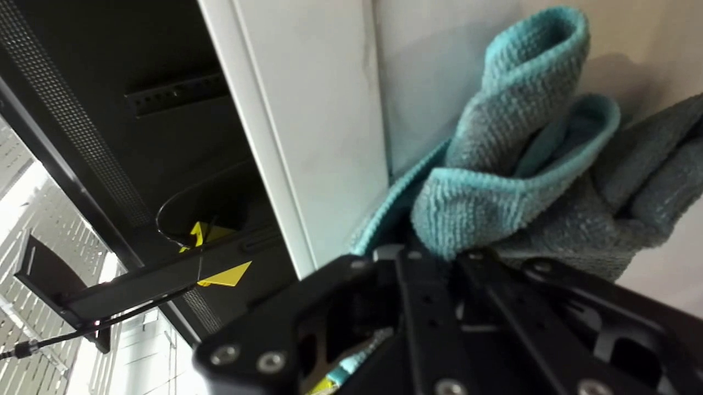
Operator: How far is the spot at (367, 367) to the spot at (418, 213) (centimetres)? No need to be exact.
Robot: 6 centimetres
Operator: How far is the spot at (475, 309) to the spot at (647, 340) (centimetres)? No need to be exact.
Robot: 4 centimetres
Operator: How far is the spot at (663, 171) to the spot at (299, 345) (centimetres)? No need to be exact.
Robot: 13 centimetres
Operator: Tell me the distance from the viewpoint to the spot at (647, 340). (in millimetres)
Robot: 98 millimetres
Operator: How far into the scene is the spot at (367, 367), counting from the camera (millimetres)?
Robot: 84 millimetres
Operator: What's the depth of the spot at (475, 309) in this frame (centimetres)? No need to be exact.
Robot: 12 centimetres
